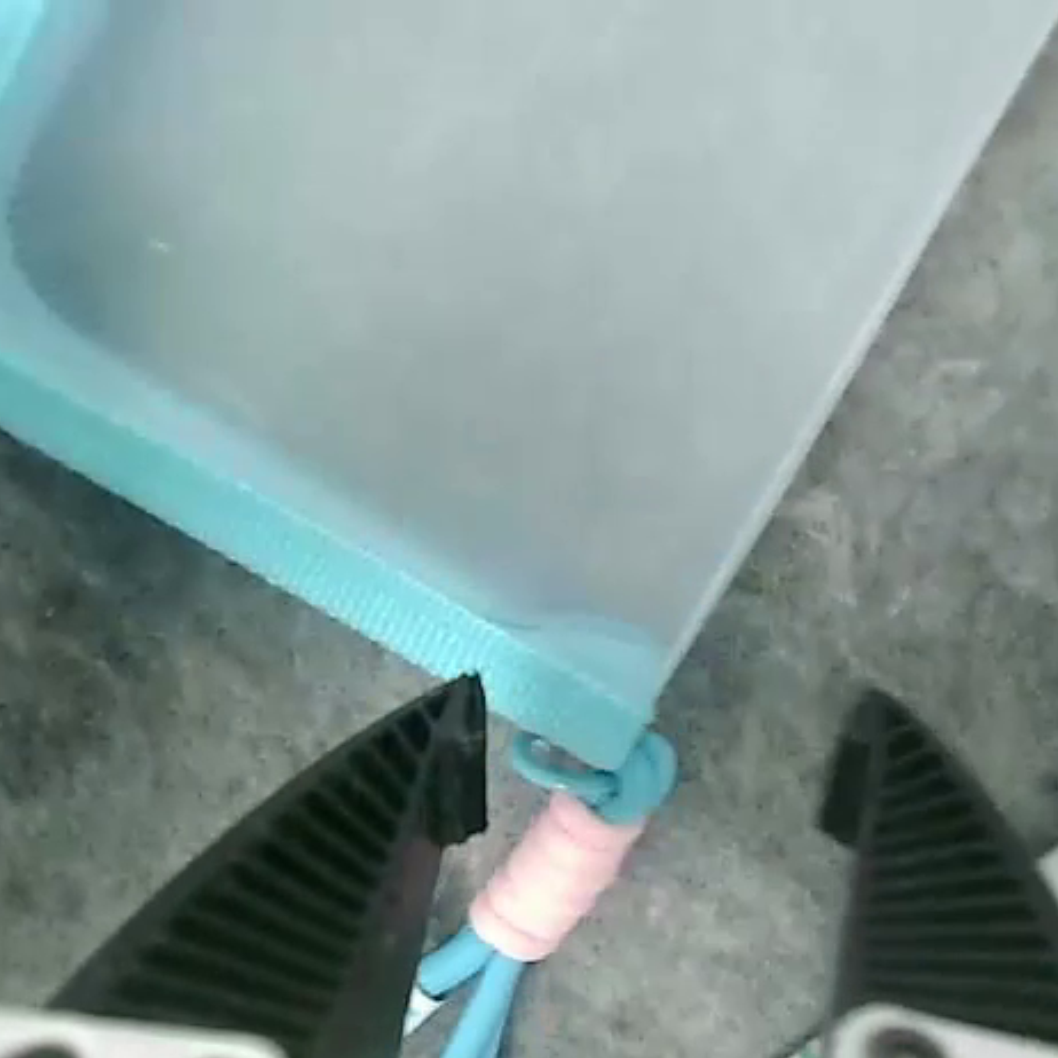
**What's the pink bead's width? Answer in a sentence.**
To fit around the pink bead, the fingers should spread 0.6 in.

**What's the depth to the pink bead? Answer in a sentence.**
The distance between the lens and the pink bead is 6.5 in.

